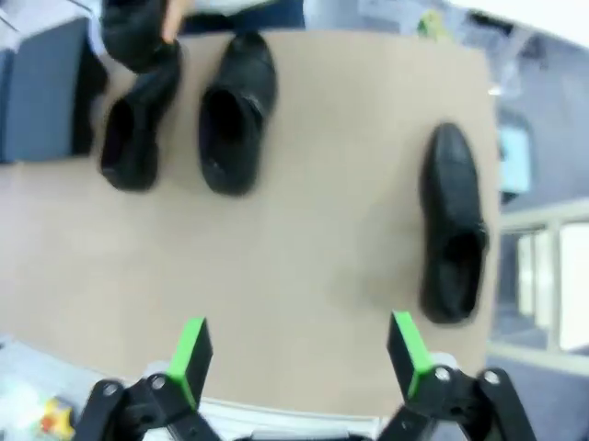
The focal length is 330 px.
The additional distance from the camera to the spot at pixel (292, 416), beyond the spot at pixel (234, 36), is 4 inches.
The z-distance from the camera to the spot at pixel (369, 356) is 17 inches.
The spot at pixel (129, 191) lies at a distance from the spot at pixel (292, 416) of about 19 inches.
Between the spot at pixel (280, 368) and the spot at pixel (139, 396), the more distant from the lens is the spot at pixel (280, 368).
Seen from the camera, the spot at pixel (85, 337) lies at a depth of 19 inches.
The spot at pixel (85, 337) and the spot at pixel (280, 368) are 14 inches apart.
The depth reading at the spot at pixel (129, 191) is 18 inches.
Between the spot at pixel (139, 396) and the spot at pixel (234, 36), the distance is 20 inches.
